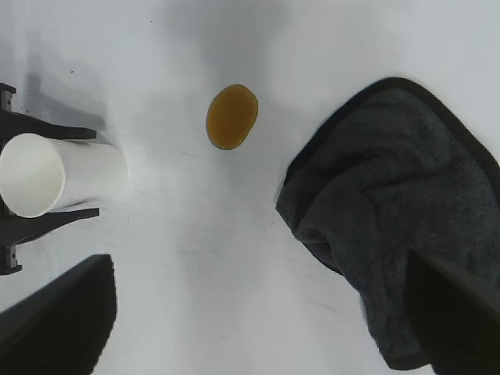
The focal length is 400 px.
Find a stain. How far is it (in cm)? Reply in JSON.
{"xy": [232, 116], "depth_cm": 32.4}
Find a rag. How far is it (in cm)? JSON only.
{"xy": [398, 196], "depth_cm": 26.6}
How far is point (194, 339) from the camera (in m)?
0.340
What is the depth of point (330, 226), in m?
0.246
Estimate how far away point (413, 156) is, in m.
0.266
